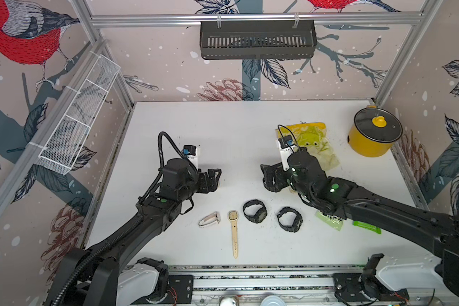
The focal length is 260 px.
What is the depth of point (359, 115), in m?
1.025
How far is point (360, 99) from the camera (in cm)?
127.7
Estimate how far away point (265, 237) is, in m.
0.844
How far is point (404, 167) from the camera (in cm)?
106.6
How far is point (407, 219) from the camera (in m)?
0.481
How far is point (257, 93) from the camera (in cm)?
125.2
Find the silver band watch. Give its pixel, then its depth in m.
(213, 218), 0.879 m
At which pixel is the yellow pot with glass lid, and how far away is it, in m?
(373, 131), 0.972 m
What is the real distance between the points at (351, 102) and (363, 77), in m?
0.130
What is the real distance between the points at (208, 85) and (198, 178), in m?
0.558
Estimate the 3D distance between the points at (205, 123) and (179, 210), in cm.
53.5
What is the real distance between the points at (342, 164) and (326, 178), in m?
0.419
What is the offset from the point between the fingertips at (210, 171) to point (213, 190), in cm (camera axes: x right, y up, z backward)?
1.9, -4.2, 9.0
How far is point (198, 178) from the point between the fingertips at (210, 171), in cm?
10.4
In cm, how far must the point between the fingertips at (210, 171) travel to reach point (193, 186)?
13.2
